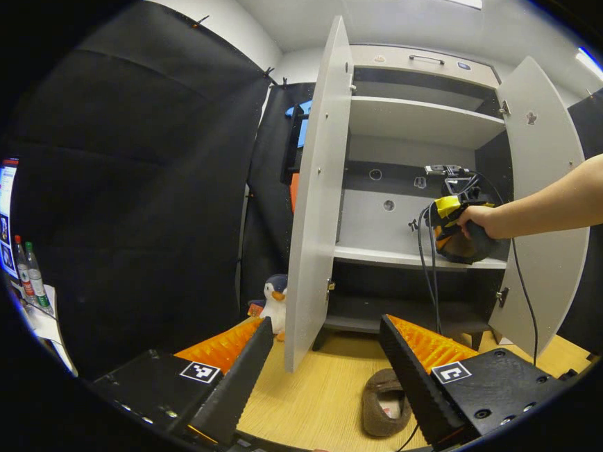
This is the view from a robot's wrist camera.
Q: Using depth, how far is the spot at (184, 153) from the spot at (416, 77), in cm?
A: roughly 92.1 centimetres
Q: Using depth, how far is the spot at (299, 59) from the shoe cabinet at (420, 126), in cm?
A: roughly 158.3 centimetres
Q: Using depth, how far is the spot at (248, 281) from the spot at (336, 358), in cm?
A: roughly 77.4 centimetres
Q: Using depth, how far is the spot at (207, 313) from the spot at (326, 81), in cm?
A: roughly 111.3 centimetres
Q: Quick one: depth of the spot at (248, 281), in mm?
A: It's roughly 1149 millimetres from the lens.
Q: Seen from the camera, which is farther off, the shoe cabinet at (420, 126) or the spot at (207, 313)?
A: The spot at (207, 313) is farther.
